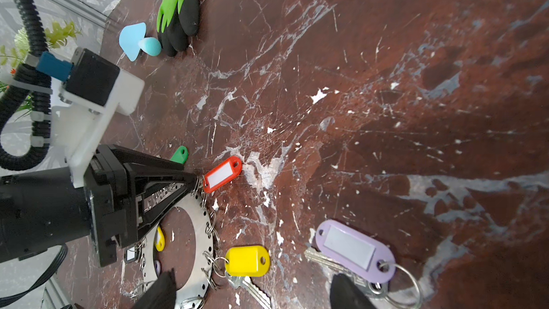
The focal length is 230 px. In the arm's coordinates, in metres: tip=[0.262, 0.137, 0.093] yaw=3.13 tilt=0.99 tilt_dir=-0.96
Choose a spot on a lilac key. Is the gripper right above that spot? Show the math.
Lilac key: pixel (354, 249)
Spot straight below the gripper: (327, 259)
Gap right in the image ≈ 0.018 m
Gap up in the image ≈ 0.007 m
Image right, in the arm's axes = (cos(yaw), sin(yaw)) = (cos(3.13), sin(3.13)) = (-1.000, 0.012)
Image up, in the arm's axes = (-sin(yaw), cos(yaw)) = (-0.012, -1.000)
Move = gap right · image right + gap up · image up = 0.018 · (-1.000, 0.012) + 0.007 · (-0.012, -1.000) = (-0.018, -0.007) m
Target = tip + move = (0.262, 0.137) + (-0.018, -0.007) = (0.244, 0.130) m
Length of the move = √((-0.018)² + (-0.007)²) = 0.019 m
Lined up (within 0.02 m)? 0.019 < 0.02, so yes
